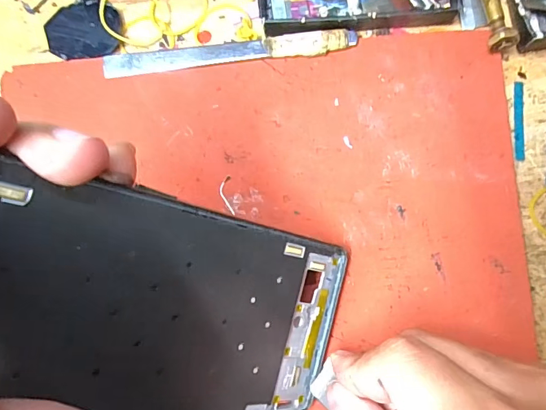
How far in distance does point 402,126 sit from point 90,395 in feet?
0.54

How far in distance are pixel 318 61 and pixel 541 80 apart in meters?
0.11

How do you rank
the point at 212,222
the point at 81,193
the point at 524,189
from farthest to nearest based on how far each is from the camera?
1. the point at 524,189
2. the point at 212,222
3. the point at 81,193

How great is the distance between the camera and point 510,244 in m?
0.19

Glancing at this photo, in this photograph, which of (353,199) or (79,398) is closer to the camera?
(79,398)

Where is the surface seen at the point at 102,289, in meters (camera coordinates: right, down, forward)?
(-0.049, 0.025, 0.129)

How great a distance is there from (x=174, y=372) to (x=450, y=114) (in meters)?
0.16

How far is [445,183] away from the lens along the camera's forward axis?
19.4 cm

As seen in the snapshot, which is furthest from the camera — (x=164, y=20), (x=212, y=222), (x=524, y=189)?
(x=164, y=20)

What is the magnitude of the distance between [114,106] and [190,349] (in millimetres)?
129

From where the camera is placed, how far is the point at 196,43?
0.729 feet

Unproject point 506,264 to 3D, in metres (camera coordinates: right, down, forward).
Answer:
(0.107, 0.027, 0.186)

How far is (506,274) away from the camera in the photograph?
7.29 inches

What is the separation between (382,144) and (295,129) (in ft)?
0.14

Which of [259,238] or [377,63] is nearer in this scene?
[259,238]

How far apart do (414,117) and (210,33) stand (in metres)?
0.11

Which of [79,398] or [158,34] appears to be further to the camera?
[158,34]

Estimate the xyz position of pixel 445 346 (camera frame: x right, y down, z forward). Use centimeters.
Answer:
(6.2, 5.1, 14.7)

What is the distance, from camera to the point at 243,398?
0.17m

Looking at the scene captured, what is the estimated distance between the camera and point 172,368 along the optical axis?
0.480ft

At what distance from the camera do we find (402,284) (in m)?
0.19

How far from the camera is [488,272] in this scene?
186 mm

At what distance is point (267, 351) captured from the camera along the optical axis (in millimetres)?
169
